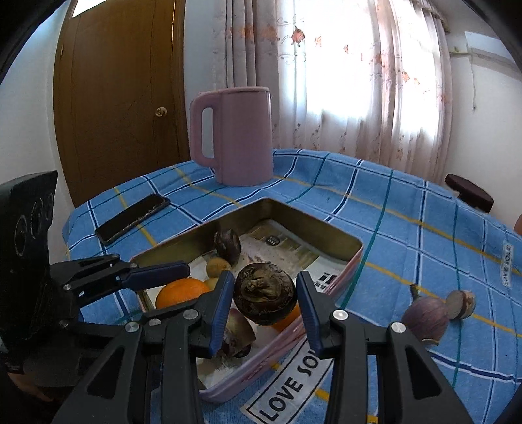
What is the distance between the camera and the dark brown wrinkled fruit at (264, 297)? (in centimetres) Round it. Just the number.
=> 11
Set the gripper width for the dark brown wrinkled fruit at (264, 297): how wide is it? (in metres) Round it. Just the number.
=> 0.04
